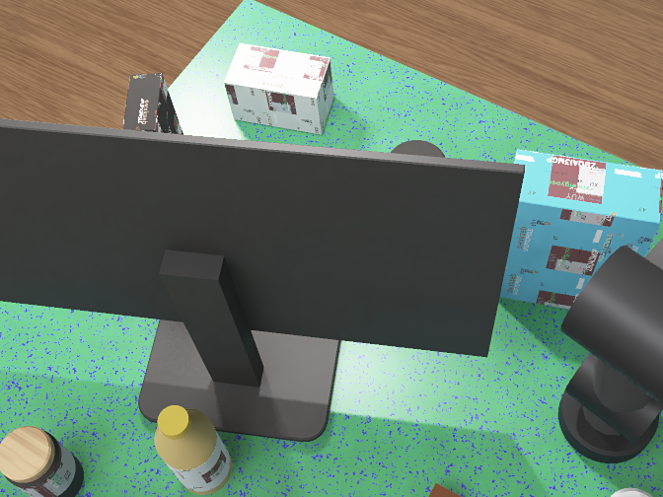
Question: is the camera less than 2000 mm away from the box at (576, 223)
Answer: Yes

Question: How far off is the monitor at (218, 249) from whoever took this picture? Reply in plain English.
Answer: The depth is 831 mm.

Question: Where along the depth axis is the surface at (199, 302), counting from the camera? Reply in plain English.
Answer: The surface at (199, 302) sits about 873 mm away.

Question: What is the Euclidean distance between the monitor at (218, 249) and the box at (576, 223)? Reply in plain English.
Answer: They're about 360 mm apart.

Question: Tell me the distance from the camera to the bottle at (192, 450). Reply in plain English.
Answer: Somewhere near 907 mm.

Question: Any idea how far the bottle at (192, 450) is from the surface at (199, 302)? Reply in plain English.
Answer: The distance is about 151 mm.

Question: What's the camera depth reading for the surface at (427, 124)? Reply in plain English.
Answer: Estimated at 1234 mm.

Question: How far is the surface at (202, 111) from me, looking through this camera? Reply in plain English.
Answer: Roughly 1271 mm from the viewpoint.

